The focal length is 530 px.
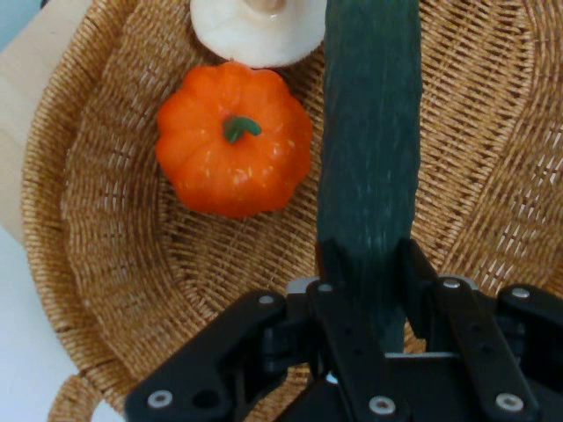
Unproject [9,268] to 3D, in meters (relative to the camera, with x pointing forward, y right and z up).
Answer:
(0.314, -0.159, -0.034)

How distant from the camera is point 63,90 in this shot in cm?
25.9

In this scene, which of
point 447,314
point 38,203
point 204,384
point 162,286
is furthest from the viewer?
point 162,286

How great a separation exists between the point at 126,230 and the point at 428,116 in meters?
0.187

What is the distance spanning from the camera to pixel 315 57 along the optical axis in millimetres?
320

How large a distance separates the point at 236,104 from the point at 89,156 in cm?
8.5

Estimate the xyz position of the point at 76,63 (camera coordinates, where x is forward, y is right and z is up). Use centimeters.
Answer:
(25.9, -9.9, 7.1)

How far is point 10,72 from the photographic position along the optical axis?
32.3cm

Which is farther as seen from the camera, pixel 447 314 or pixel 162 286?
pixel 162 286

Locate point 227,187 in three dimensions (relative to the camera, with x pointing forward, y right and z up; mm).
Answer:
(264, -27, 11)

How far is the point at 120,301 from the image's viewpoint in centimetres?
28.7

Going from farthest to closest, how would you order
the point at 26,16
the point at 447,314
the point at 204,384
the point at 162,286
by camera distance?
the point at 26,16
the point at 162,286
the point at 447,314
the point at 204,384

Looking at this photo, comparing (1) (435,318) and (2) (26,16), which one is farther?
(2) (26,16)

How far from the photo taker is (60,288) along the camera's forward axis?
0.840ft

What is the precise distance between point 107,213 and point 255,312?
181mm

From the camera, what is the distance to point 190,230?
313 mm

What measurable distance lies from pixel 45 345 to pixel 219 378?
23.9 centimetres

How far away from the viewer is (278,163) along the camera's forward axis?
26.8cm

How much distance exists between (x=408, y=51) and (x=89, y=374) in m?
0.191

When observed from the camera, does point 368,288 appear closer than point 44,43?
Yes

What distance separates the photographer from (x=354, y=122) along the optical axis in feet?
0.613

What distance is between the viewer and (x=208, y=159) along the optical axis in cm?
26.3

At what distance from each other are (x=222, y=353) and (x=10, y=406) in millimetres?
249
